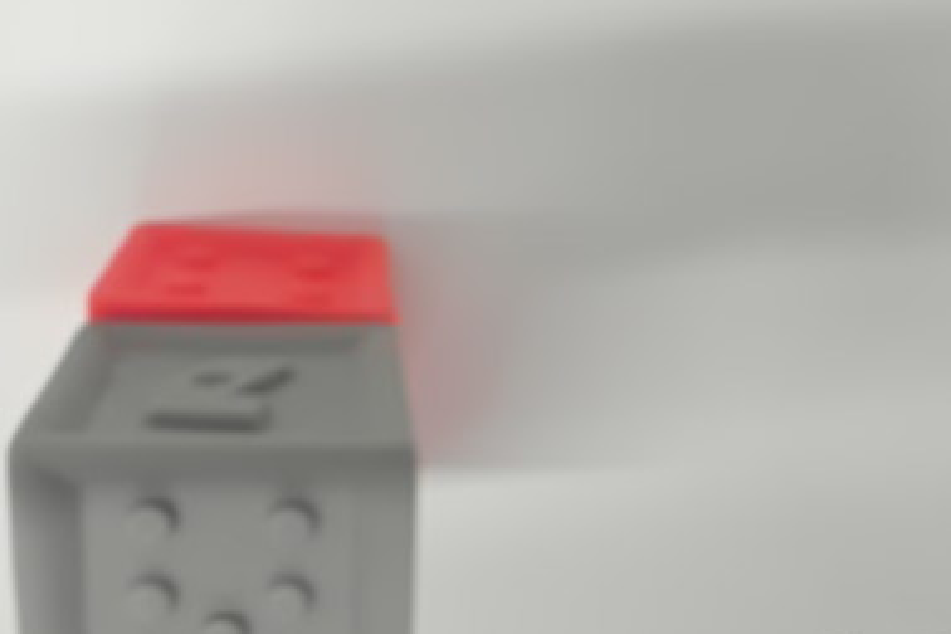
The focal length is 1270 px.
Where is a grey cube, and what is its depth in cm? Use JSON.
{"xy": [212, 479], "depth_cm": 17.4}
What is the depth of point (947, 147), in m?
0.27
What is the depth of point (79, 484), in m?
0.17
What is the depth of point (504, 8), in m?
0.26
